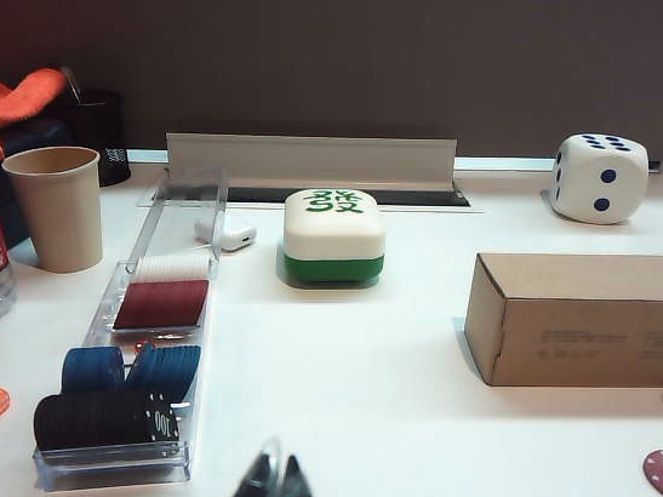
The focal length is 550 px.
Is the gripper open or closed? It looks closed or nearly closed, with its two dark tips close together.
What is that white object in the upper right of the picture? It is a large white die with dark blue dots.
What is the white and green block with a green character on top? A large mahjong tile
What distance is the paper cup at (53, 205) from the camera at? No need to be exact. About 45 centimetres
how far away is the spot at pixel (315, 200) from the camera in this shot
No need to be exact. About 49 centimetres
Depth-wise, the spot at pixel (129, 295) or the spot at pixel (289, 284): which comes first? The spot at pixel (129, 295)
